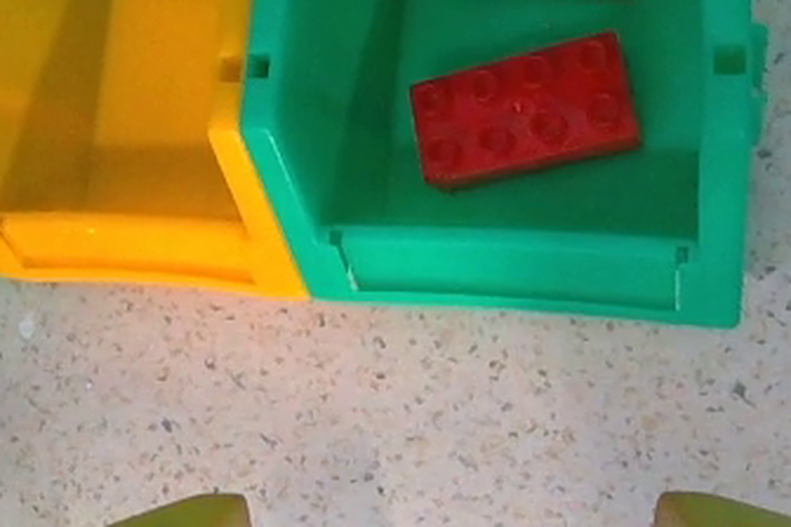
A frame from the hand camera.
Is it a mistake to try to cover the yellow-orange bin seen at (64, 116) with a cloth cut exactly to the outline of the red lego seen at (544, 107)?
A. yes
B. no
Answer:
A.
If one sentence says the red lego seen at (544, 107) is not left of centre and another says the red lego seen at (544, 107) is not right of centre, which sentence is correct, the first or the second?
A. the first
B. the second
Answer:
A.
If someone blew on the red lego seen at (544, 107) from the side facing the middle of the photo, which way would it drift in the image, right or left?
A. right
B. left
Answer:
A.
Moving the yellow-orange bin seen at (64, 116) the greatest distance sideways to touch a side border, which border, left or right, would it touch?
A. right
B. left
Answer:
A.
